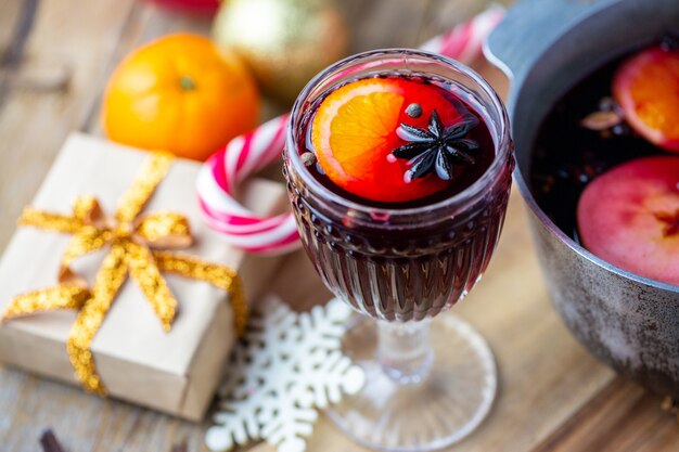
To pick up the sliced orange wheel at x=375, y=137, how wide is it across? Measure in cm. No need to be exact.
5 centimetres.
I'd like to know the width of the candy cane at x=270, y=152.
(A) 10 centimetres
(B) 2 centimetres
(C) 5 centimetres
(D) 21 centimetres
C
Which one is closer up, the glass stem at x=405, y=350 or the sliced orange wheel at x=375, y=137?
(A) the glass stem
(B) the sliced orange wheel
B
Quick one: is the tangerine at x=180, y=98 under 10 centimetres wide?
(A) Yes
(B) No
A
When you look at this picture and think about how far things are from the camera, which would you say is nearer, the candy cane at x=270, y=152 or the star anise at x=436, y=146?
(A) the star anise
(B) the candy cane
A
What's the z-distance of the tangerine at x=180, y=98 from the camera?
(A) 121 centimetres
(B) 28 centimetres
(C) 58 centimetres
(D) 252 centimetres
C
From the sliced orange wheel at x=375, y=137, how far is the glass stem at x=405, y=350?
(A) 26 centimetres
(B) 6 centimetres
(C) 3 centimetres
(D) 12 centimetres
D
